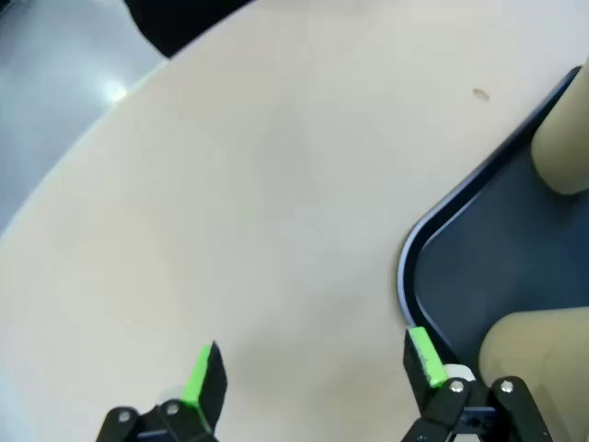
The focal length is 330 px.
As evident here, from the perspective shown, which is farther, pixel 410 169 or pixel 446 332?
pixel 410 169

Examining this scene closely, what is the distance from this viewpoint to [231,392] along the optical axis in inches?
9.34

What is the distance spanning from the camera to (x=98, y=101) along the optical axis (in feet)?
4.661

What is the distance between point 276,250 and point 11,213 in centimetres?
198.0

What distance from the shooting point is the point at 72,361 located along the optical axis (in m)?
0.268

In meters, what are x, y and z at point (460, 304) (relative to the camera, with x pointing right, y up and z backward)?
(0.120, -0.056, -0.218)

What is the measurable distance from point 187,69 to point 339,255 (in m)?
0.237

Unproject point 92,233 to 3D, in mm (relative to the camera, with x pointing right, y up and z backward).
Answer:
(-197, -7, -287)

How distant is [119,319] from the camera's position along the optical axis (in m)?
0.265

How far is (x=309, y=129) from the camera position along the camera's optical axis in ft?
0.872

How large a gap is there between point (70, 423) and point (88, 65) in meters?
1.911

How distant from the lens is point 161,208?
27.7 cm

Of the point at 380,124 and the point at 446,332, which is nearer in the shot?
the point at 446,332

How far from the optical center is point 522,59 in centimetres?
24.3

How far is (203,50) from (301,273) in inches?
9.66

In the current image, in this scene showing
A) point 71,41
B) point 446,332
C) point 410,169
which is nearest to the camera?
point 446,332

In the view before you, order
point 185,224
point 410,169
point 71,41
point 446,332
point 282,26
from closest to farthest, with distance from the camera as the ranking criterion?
1. point 446,332
2. point 410,169
3. point 185,224
4. point 282,26
5. point 71,41

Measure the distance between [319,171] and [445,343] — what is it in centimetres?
16.1

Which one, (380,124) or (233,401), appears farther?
(380,124)

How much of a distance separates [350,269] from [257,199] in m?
0.090

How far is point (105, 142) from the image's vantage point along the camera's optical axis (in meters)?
0.306

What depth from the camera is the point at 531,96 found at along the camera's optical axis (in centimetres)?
23.6

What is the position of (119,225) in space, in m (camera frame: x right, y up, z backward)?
(-0.162, 0.001, -0.282)
